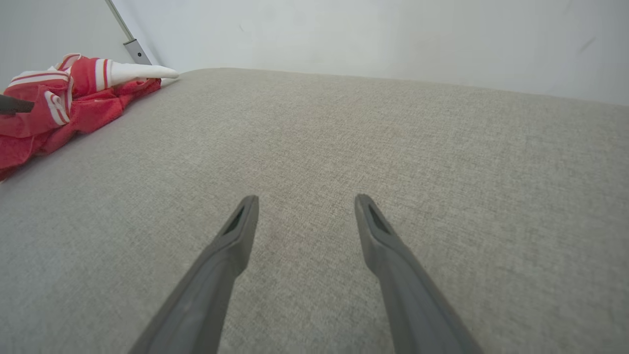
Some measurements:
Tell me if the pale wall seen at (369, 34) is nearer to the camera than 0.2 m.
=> No.
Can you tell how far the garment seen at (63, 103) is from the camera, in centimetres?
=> 26.1
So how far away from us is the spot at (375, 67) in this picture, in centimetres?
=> 40.2
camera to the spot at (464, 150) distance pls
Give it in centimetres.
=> 14.2
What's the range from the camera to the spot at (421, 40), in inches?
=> 13.2
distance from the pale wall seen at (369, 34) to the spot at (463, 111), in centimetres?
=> 26.3
